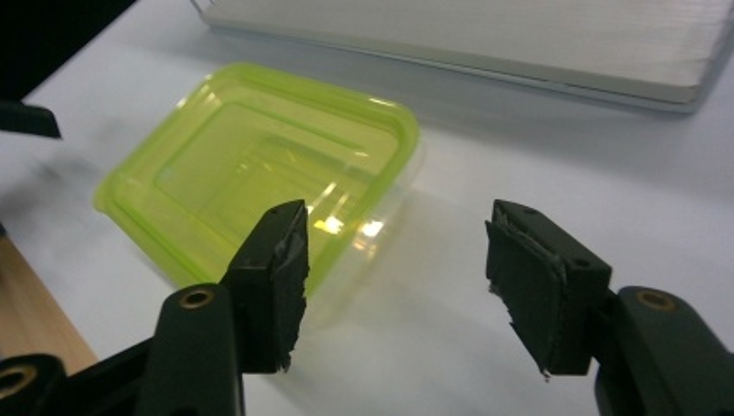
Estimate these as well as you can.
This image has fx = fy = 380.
Of pixel <321, 110> and pixel <655, 260>, the camera is closer to pixel <655, 260>.
From the lens, pixel <624, 273> is about 14.4 cm away.
For pixel <650, 92> versus pixel <539, 94>, the deeper object is pixel <539, 94>.
Pixel <300, 373> sits 16.7 cm from the camera.
Measured from the camera, pixel <305, 368> is 16.8 cm away.
The vector from pixel <300, 373> to pixel <655, 260> has a length of 15.2 cm.
The segment joining pixel <539, 94> and pixel <624, 273> has a length of 10.3 cm.
Pixel <305, 368> lies at a distance from pixel <650, 92> of about 19.9 cm.
